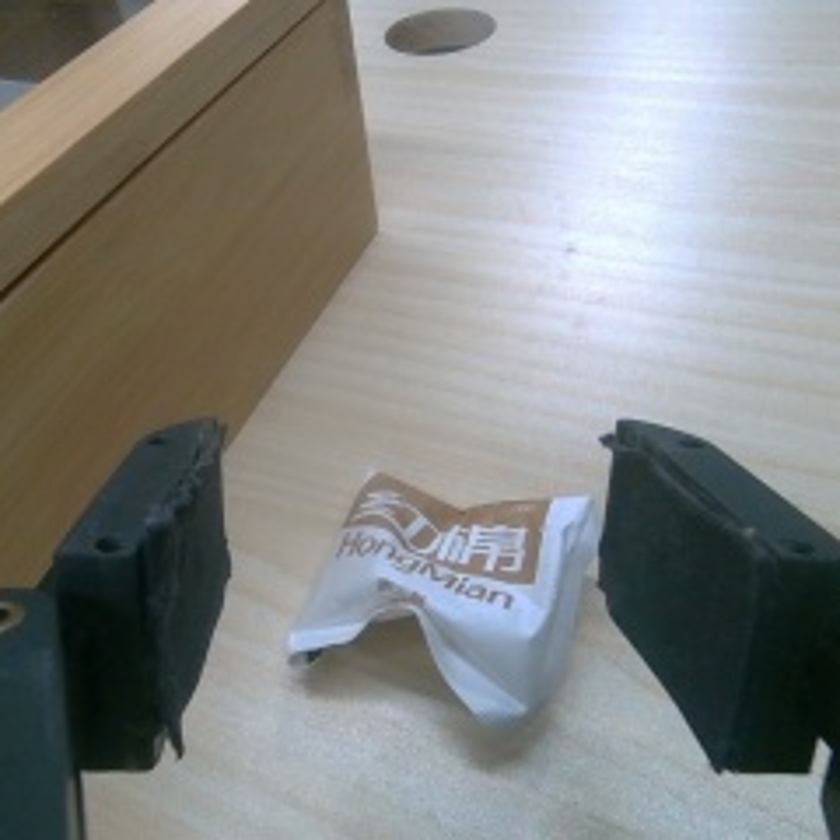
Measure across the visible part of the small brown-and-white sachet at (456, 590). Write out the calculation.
Actual size ≈ 4.6 cm
Opposite edges: (330, 559), (574, 620)
Size in pixels = √((574 − 330)² + (620 − 559)²) = 252 px
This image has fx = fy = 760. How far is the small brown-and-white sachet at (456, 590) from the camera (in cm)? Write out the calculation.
Depth = focal length × actual size ÷ size in pixels = 760 × 4.6 ÷ 252 = 13.9 cm
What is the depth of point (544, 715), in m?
0.140
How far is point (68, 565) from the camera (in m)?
0.068
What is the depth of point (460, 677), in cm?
12.9
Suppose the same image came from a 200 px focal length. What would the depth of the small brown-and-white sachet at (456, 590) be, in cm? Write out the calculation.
Depth = focal length × actual size ÷ size in pixels = 200 × 4.6 ÷ 252 = 3.7 cm
